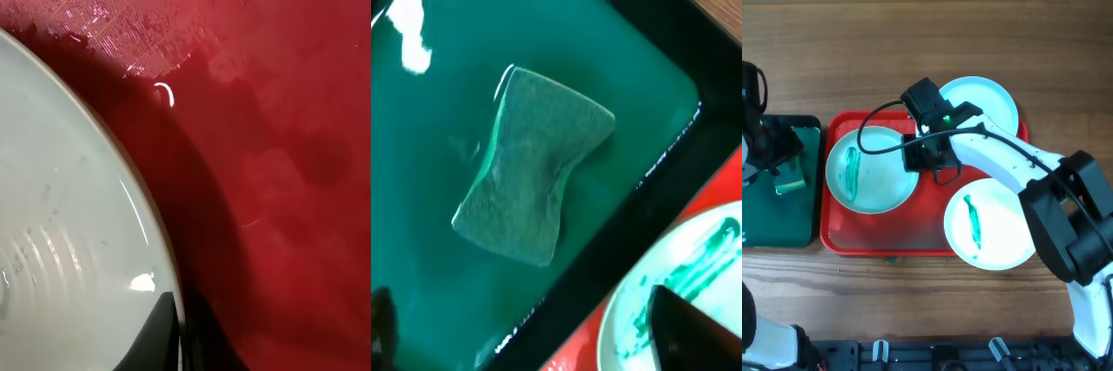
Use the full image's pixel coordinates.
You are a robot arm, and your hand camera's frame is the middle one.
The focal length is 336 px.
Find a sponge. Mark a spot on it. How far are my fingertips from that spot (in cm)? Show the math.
Where the fingertips would meet: at (520, 305), depth ≈ 9.5 cm
Sponge: at (533, 164), depth ≈ 16.4 cm
Ahead = object depth - fingertip depth = 16.4 - 9.5 = 6.9 cm
Right of the fingertips ≈ 0.6 cm
Down from the fingertips ≈ -4.5 cm
Distance = √(ahead² + right² + down²) = √(6.9² + 0.6² + (-4.5)²) = 8.3 cm
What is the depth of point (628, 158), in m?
0.192
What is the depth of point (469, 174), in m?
0.190
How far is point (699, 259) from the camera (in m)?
0.208
